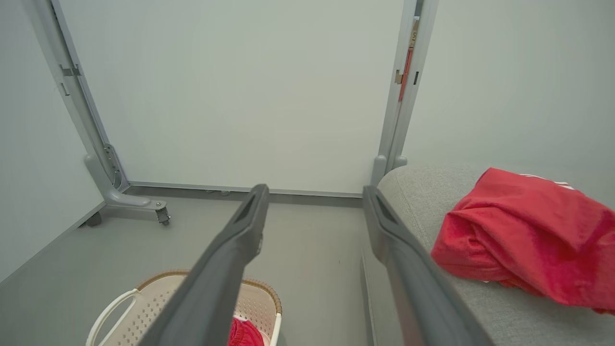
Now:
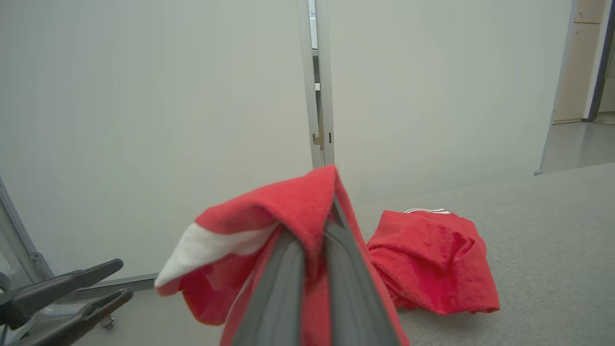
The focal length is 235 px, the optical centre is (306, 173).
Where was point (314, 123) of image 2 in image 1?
[402, 58]
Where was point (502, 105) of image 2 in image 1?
out of view
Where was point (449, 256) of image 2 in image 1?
[589, 238]
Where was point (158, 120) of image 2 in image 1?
[231, 27]
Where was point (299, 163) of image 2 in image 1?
[373, 103]
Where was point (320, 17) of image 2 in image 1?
out of view
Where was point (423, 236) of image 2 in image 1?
[554, 206]
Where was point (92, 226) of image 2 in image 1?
[159, 129]
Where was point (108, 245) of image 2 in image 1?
[171, 150]
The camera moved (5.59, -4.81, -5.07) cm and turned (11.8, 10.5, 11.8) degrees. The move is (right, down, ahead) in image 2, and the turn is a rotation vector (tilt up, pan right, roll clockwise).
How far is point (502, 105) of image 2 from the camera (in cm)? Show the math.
In image 1: out of view, so can't triangulate
Depth by eye: about 87.8 cm
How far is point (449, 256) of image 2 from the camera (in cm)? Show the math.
In image 1: (589, 238)
Lens distortion: too large to triangulate
Depth by eye: about 28.3 cm
